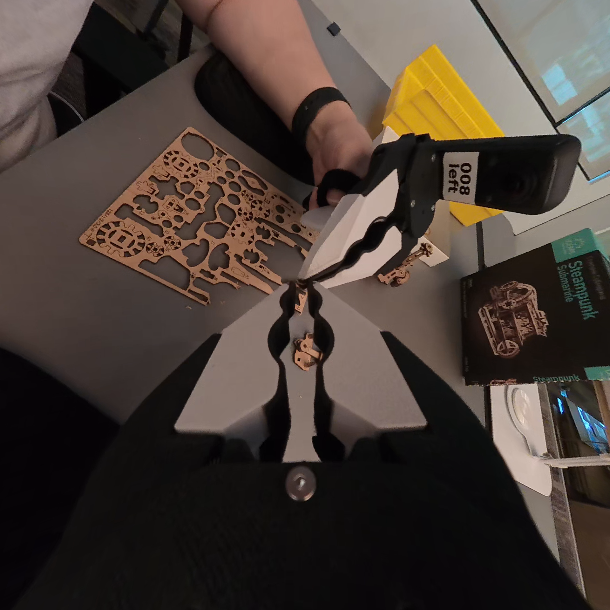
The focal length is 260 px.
Compared to the punched-out wooden parts sheet seen at (198, 224), how much farther from the lens is the black kit box seen at (534, 316)?
Options: 10.2 centimetres | 15.6 centimetres | 6.6 centimetres
10.2 centimetres
Tell me: the point at (149, 92) or the point at (326, 22), which is nearer the camera?
Options: the point at (149, 92) | the point at (326, 22)
the point at (149, 92)
Verify: the point at (381, 199) has smaller depth from the camera than the point at (549, 475).
Options: Yes | No
Yes
If you stretched a string from the point at (7, 344) straight to the punched-out wooden parts sheet seen at (198, 224), how long would it be?
Options: 15.0 centimetres | 1.6 centimetres | 7.2 centimetres | 3.4 centimetres
15.0 centimetres
distance the point at (549, 475) and the black kit box seen at (534, 316)
Options: 14.7 centimetres | 57.4 centimetres | 29.1 centimetres
29.1 centimetres
What's the camera depth reading for the point at (413, 400)?
Options: 7.1 centimetres | 0.8 centimetres | 3.4 centimetres | 1.6 centimetres
7.1 centimetres
